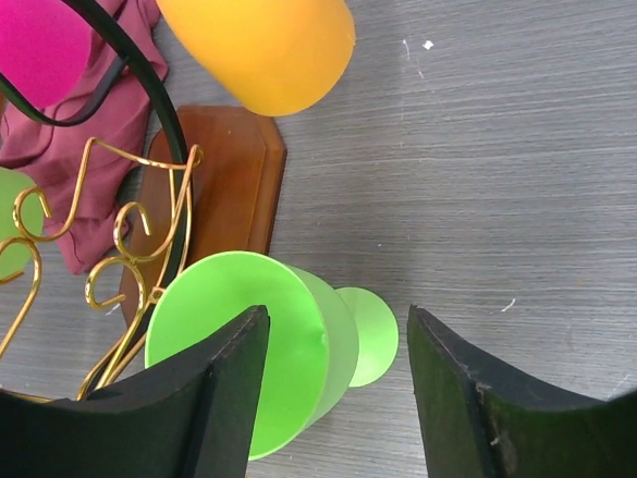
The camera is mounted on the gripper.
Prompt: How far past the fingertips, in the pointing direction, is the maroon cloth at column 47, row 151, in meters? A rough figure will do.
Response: 0.27 m

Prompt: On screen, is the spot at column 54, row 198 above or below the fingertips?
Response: above

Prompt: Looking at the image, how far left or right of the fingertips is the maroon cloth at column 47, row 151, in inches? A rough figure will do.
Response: 11 in left

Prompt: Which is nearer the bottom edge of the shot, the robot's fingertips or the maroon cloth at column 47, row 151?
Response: the robot's fingertips

